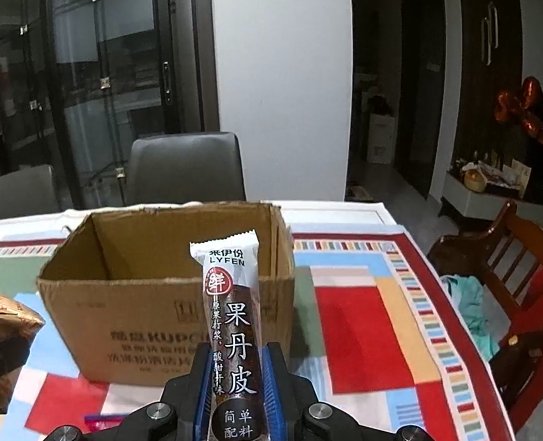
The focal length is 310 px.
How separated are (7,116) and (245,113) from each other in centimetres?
152.9

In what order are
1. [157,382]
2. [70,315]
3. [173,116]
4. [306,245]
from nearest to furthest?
[70,315], [157,382], [306,245], [173,116]

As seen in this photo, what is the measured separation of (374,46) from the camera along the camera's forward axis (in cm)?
336.8

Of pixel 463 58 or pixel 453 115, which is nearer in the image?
pixel 463 58

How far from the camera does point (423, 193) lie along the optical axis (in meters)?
2.755

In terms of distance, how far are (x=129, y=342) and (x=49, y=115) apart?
1.781m

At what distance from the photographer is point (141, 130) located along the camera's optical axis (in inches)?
58.31

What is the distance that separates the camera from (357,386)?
301 mm

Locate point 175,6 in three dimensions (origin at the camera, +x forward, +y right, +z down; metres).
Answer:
(1.185, -0.409, -1.045)

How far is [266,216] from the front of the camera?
1.195 feet

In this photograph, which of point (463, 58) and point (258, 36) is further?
point (463, 58)

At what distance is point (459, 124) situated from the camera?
6.754 ft

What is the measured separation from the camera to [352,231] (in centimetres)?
61.4

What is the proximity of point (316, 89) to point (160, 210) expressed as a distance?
116.0 centimetres

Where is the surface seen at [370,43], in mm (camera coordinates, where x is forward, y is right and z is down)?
(3357, 1283, -2273)

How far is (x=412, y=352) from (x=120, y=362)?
345 mm

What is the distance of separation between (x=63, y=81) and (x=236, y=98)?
979 mm

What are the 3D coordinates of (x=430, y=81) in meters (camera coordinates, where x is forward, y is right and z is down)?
(2.480, 1.518, -1.365)

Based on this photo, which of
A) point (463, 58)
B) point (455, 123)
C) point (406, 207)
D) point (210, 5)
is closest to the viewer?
point (210, 5)

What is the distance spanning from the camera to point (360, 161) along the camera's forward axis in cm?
356.1

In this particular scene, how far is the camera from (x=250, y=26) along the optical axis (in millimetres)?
1161

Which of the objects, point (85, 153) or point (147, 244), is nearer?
point (147, 244)

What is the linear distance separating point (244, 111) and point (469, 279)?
3.624 ft
